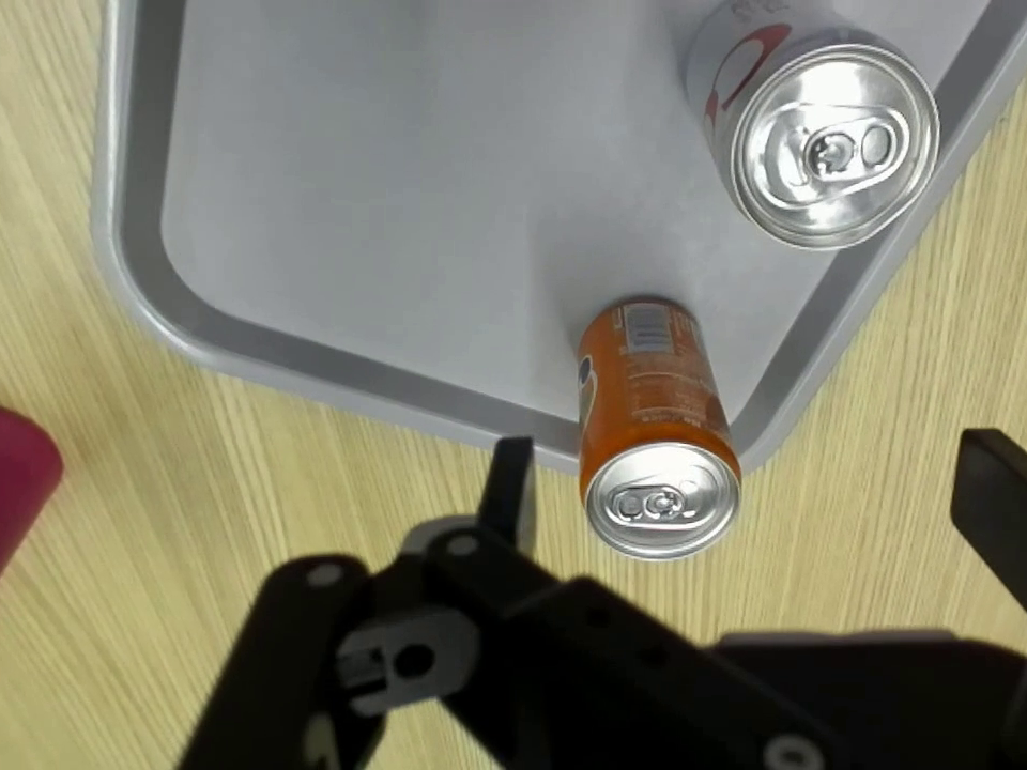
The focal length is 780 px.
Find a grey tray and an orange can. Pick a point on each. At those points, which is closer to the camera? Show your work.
Grey tray: pixel (388, 214), depth ≈ 31.9 cm
Orange can: pixel (656, 385), depth ≈ 28.4 cm
Comparison: 28.4 < 31.9
Answer: orange can
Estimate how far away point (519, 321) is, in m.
0.348
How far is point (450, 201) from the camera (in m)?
0.317
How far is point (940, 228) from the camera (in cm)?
33.1
